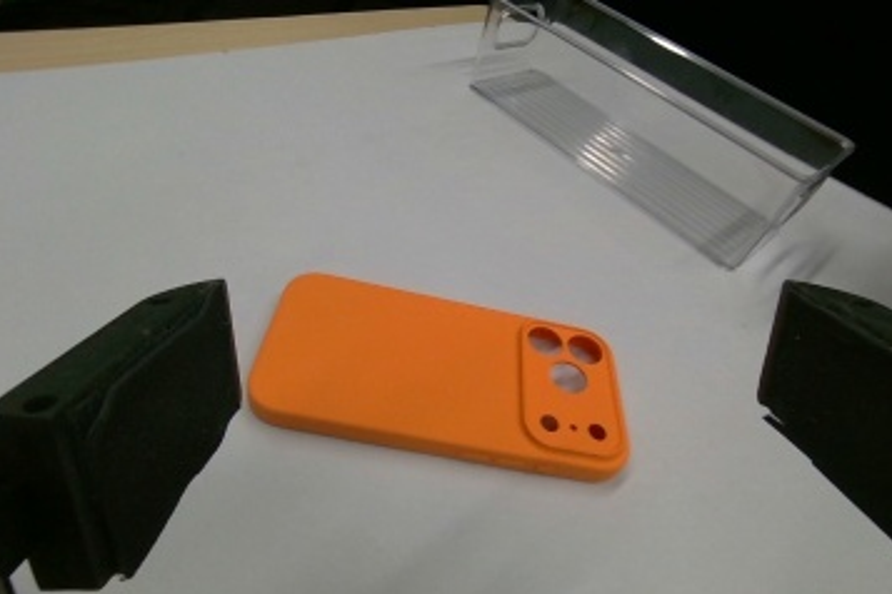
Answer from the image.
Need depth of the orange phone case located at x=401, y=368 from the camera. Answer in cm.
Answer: About 22.3 centimetres
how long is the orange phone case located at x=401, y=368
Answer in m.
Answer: About 0.149 metres
